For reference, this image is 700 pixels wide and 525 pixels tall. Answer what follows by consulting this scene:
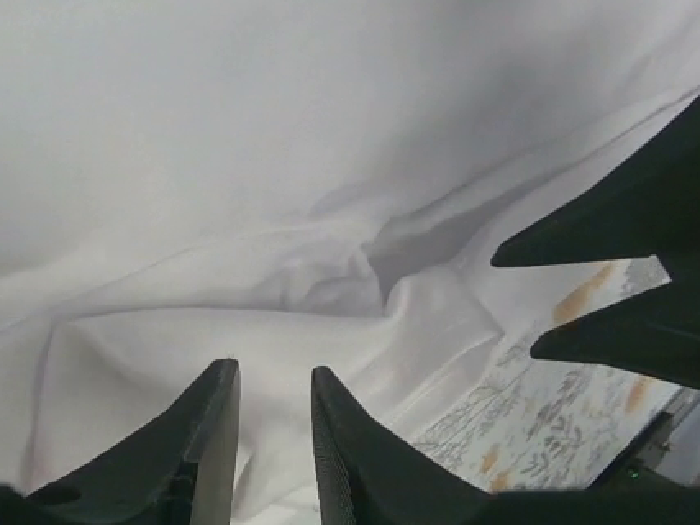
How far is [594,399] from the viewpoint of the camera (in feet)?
1.752

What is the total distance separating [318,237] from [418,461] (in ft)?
0.555

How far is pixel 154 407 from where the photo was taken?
8.52 inches

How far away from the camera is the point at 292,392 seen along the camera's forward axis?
0.734ft

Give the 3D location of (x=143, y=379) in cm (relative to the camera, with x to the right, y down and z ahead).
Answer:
(-7.0, 4.0, 20.9)

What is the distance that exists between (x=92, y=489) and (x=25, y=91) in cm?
12.4

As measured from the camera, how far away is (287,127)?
0.741ft

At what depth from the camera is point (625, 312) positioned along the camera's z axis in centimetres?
22.3

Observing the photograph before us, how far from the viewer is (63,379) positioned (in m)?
0.190

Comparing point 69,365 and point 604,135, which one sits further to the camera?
point 604,135

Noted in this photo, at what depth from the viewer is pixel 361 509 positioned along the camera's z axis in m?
0.068

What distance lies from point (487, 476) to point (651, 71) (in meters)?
0.275

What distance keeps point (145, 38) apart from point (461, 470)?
0.322 metres

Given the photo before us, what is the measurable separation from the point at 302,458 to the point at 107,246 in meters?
0.107

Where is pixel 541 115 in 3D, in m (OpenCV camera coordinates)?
(0.096, -0.074, 0.343)

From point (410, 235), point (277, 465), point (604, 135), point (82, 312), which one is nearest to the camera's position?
point (82, 312)

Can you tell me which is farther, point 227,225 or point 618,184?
point 618,184

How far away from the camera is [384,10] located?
0.243 m

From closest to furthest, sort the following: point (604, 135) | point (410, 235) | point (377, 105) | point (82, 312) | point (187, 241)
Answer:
point (82, 312)
point (187, 241)
point (377, 105)
point (410, 235)
point (604, 135)

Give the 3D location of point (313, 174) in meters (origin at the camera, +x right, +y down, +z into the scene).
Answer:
(-0.014, -0.032, 0.241)

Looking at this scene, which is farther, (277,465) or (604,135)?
(604,135)

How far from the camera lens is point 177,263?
0.208m

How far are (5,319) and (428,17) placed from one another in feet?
0.629
